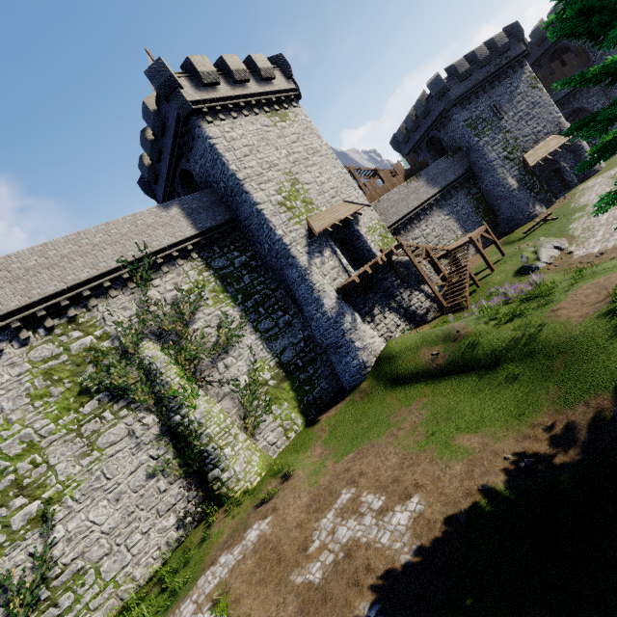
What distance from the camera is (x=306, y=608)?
8.25 meters

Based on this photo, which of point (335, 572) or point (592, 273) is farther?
point (592, 273)

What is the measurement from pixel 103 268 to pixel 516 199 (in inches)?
1417

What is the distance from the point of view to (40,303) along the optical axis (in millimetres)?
14461

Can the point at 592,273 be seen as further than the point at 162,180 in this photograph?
No

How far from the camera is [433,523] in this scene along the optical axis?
325 inches

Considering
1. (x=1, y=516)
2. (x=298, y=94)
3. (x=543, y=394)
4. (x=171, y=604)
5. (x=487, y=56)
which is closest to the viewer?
(x=543, y=394)

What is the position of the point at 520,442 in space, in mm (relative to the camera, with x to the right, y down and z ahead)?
(6184, 3902, 9016)

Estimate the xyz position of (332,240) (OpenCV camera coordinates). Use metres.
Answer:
(1.74, -4.99, 22.67)

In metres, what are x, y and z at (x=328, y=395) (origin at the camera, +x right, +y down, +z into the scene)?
(1.34, 5.93, 20.95)

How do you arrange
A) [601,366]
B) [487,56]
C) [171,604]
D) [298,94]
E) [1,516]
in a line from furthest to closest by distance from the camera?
1. [487,56]
2. [298,94]
3. [1,516]
4. [171,604]
5. [601,366]

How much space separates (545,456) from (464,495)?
7.63 feet

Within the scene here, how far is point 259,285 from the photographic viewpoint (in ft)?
68.9

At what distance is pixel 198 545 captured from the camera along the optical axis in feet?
43.9

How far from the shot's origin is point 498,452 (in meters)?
9.12

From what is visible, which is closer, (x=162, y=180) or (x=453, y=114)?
(x=162, y=180)

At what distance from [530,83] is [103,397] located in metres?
45.8

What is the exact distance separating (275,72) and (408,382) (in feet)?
79.7

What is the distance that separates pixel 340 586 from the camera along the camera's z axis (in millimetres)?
8227

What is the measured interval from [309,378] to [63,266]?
14997 mm

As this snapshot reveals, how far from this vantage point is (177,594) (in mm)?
11570

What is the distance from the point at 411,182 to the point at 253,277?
19093 millimetres

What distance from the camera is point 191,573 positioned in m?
12.3
